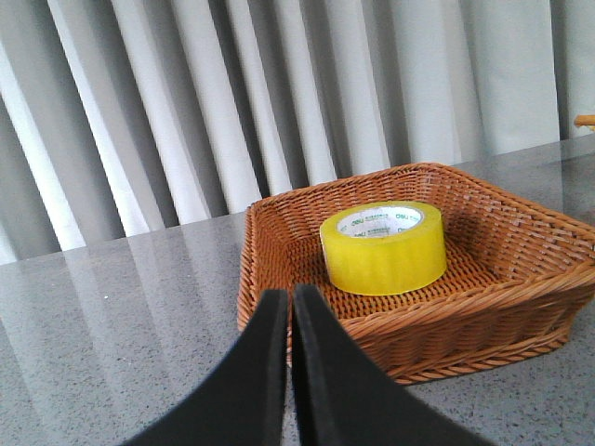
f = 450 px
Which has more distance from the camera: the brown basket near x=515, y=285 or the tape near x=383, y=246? the tape
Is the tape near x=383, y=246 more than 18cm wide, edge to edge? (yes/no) no
